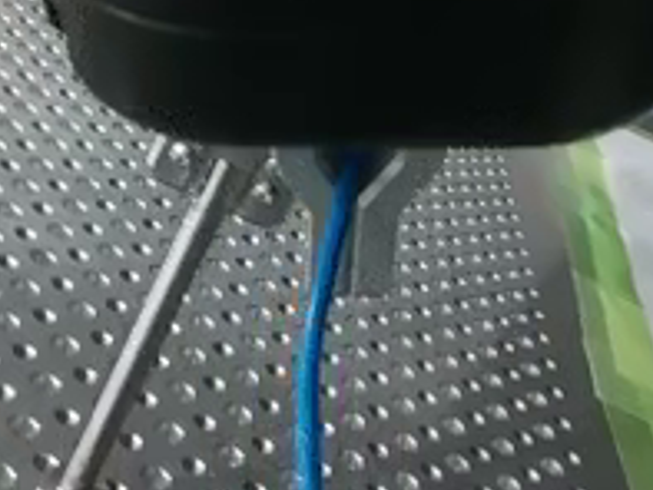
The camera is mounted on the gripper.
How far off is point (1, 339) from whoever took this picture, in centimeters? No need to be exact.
30 centimeters.
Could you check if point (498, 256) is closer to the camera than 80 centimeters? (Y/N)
Y.
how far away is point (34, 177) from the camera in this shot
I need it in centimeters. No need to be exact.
39 centimeters.
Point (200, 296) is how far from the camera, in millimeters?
369 millimeters.
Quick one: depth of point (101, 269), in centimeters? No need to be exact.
36 centimeters.
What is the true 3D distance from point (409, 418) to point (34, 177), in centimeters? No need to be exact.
17 centimeters.
